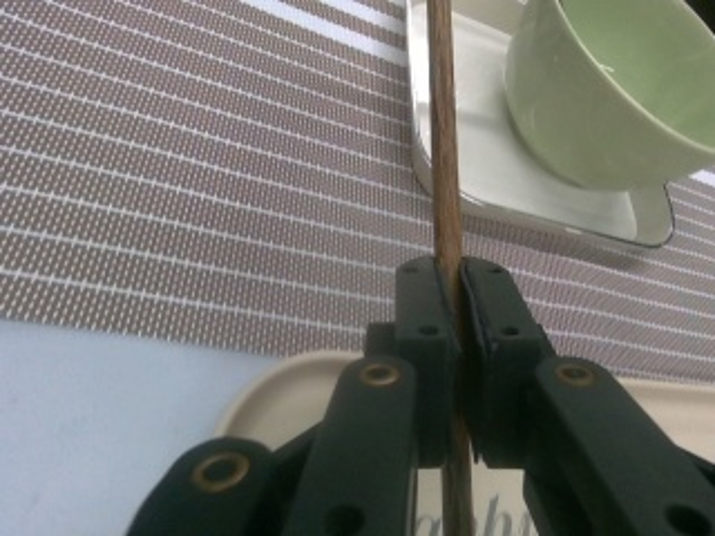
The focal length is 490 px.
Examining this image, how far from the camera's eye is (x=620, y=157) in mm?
191

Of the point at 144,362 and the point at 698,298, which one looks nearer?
the point at 144,362

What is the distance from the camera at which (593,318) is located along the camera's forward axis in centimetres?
20.9

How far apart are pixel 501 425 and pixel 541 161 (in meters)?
0.186

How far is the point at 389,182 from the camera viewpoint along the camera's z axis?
0.200 metres

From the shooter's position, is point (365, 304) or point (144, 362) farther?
point (365, 304)

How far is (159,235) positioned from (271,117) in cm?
6.6

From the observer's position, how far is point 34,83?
165 mm

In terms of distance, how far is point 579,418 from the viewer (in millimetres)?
57

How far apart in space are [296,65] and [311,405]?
0.142 m

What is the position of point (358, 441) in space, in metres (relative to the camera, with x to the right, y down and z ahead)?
(0.000, 0.020, 0.056)

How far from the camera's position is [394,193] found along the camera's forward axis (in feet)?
0.652

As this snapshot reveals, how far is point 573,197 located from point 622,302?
0.186 ft

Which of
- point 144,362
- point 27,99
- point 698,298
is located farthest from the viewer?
point 698,298

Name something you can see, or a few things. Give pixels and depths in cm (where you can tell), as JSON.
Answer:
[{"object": "long wooden chopstick", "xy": [443, 157]}, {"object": "striped placemat", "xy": [150, 168], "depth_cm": 16.6}, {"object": "white square plate", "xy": [599, 219], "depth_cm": 23.4}, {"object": "green bowl", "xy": [622, 94], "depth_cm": 16.8}]

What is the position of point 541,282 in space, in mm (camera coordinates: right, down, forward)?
(81, 6, 207)

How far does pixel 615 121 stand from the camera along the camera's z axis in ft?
0.581

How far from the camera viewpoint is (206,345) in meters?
0.148
